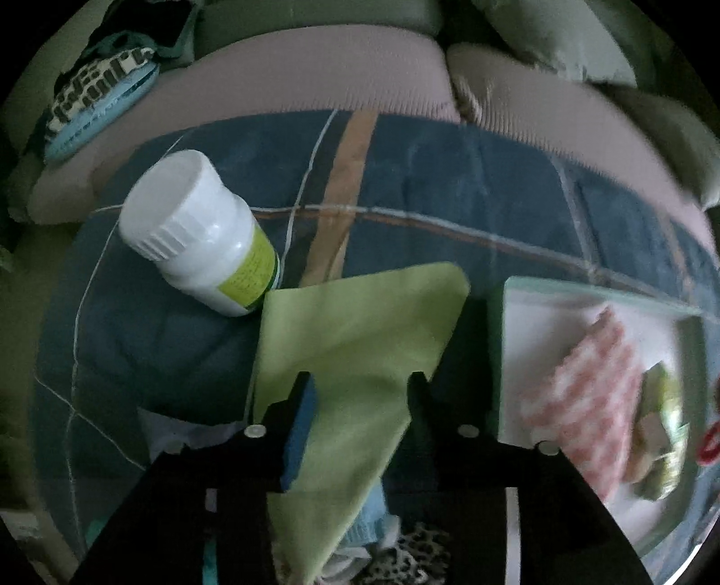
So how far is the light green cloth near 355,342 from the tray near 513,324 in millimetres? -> 99 mm or so.
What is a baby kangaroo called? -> A joey
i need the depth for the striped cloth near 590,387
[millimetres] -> Maybe 111 mm.
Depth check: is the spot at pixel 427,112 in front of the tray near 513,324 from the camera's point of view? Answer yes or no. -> no
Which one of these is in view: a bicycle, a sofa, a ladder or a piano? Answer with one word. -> Sofa
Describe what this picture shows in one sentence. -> A gripper's dark fingers reach over a dark blue patterned cloth holding a white bottle, a green cloth and a tray of small items, with a sofa behind.
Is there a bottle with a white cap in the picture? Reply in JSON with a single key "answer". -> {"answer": "yes"}
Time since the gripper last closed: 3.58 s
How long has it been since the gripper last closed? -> 3.58 s
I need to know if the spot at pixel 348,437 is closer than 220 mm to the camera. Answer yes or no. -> yes
